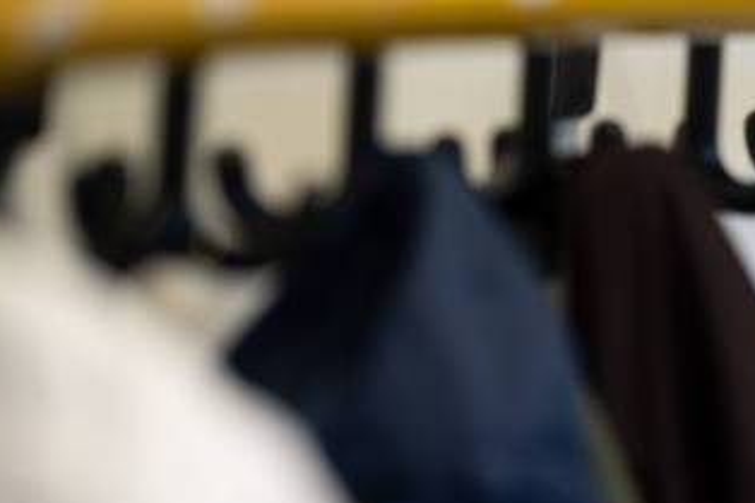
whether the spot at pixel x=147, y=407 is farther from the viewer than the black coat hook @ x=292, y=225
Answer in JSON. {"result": false}
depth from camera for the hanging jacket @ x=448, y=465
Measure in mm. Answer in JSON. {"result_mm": 824}
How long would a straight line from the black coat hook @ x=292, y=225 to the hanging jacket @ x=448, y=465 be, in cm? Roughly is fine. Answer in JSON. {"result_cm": 17}
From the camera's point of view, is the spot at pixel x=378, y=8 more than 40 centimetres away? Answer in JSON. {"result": true}
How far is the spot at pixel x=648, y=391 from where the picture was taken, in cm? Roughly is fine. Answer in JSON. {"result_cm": 94}
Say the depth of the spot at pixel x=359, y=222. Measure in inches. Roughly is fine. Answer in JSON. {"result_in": 35}
